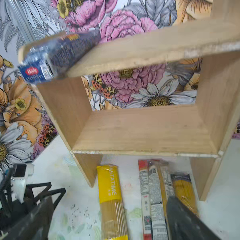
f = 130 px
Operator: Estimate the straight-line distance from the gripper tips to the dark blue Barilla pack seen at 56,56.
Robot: 22 cm away.
